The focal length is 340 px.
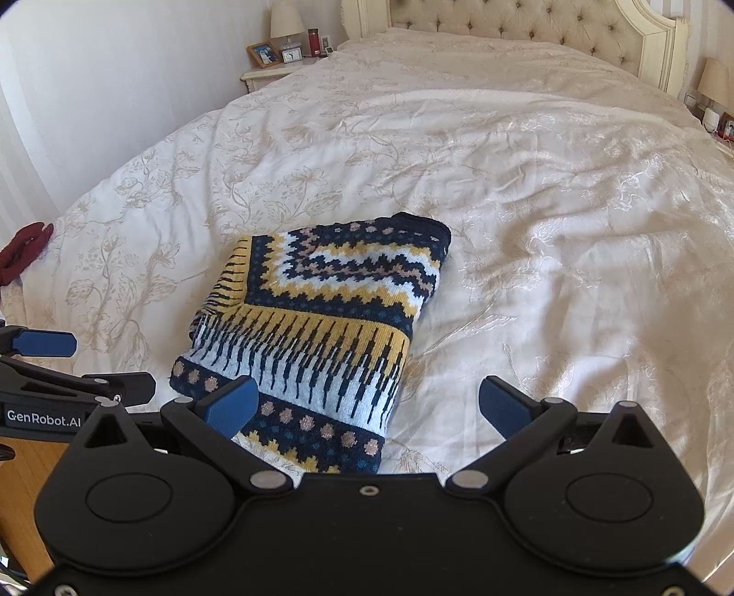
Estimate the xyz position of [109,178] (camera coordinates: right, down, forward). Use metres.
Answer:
(-0.580, -0.271, 0.558)

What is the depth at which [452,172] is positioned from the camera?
49.8cm

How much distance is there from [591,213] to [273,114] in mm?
732

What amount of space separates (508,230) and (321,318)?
0.270 metres

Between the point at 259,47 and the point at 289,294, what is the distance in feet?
6.262

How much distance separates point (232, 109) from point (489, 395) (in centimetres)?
97.8

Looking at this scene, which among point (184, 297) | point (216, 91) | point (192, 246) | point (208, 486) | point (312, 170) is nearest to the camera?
point (208, 486)

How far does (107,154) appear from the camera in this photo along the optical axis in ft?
3.287

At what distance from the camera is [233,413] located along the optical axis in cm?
10.5

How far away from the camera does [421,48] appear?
1.062 metres

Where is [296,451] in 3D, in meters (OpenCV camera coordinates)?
(-0.054, 0.108, 0.225)

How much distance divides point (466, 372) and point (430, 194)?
0.281 meters

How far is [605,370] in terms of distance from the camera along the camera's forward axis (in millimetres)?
263

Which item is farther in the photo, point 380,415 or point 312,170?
point 312,170

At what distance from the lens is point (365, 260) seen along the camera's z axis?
12.75 inches

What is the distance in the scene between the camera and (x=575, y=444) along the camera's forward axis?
2.98 inches

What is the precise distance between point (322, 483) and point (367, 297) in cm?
23.4

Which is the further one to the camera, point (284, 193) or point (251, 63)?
point (251, 63)

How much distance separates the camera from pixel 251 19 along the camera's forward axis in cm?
136.8

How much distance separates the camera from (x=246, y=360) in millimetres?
262

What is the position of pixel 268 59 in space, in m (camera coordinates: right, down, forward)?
(-0.575, -1.350, 1.502)

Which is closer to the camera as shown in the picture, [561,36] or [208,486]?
[208,486]

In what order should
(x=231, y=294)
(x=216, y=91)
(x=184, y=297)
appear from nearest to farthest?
(x=231, y=294), (x=184, y=297), (x=216, y=91)
